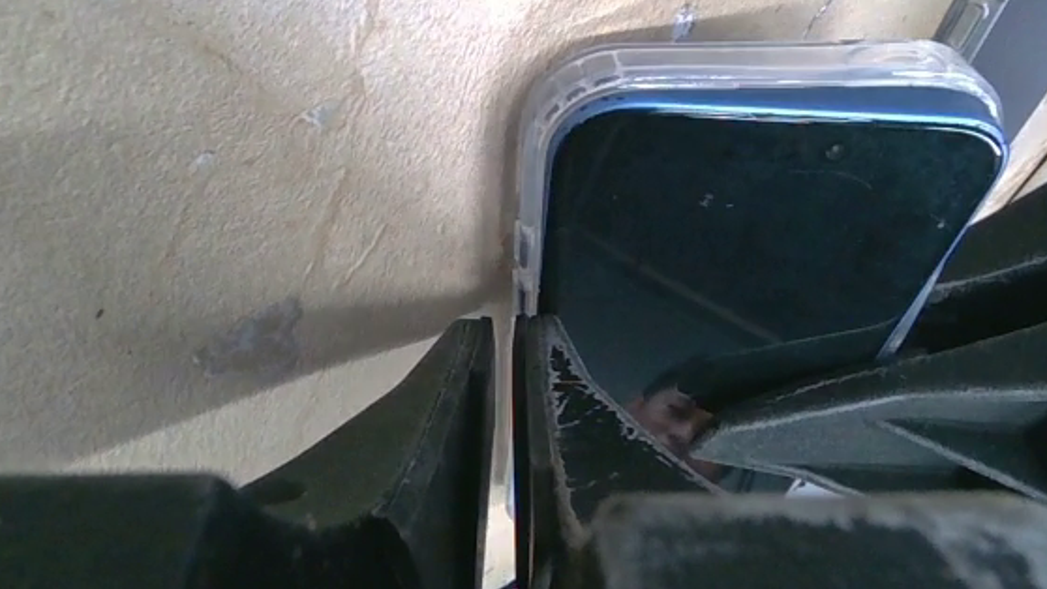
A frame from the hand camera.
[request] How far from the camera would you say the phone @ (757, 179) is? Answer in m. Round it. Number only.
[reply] 0.12
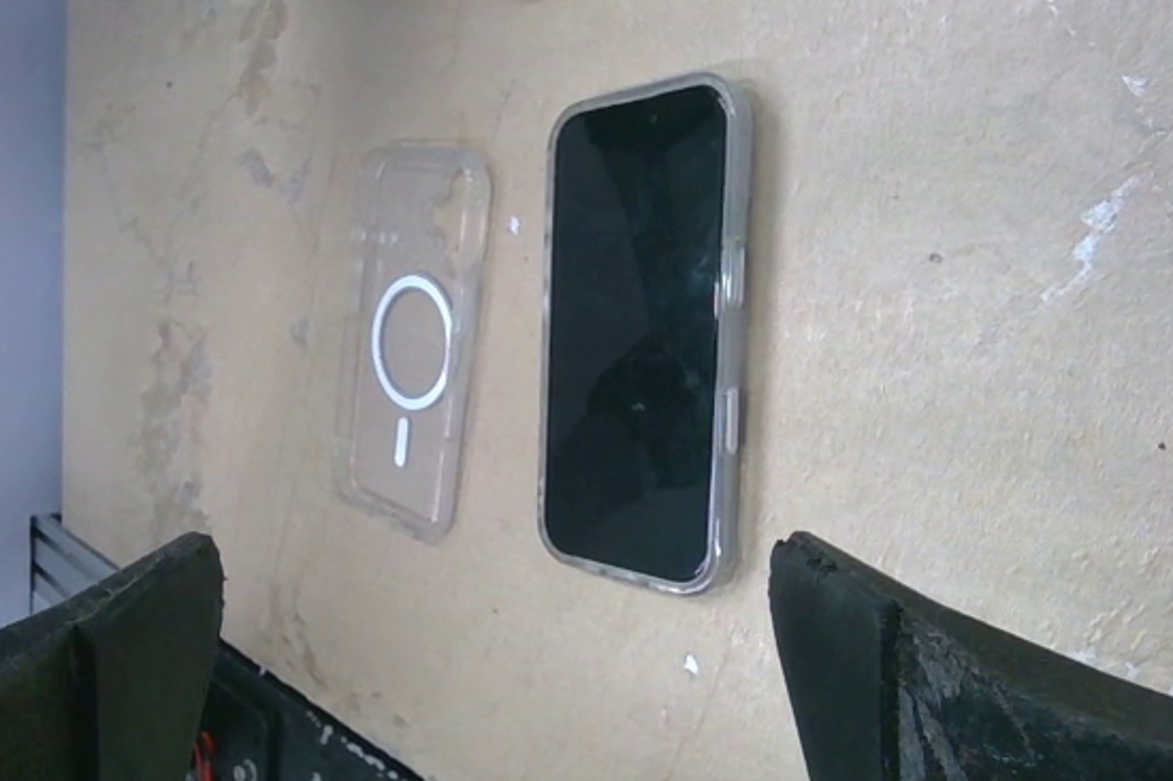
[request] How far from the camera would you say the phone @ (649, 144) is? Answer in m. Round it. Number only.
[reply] 0.28
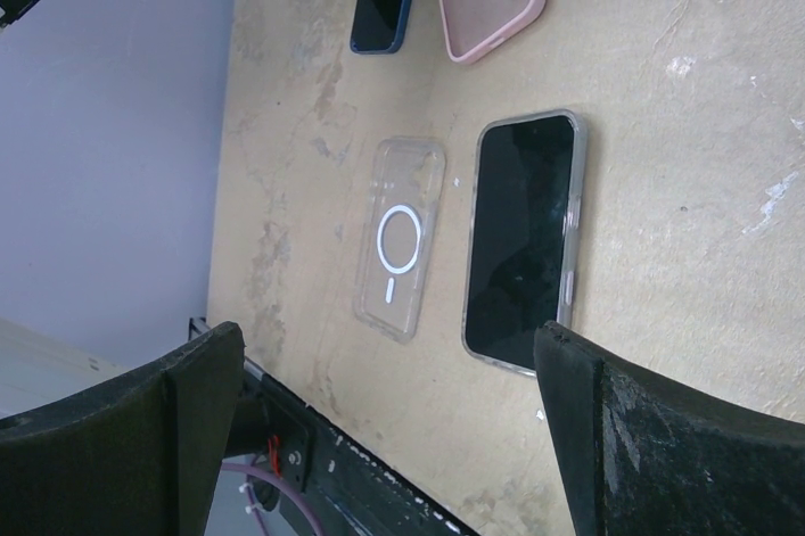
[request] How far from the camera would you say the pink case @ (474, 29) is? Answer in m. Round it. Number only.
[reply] 0.34
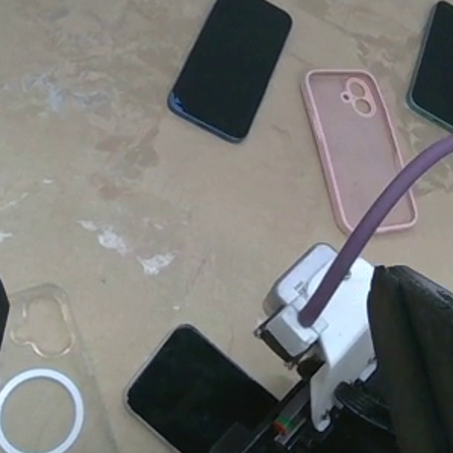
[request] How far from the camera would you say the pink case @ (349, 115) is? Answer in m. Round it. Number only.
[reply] 0.58
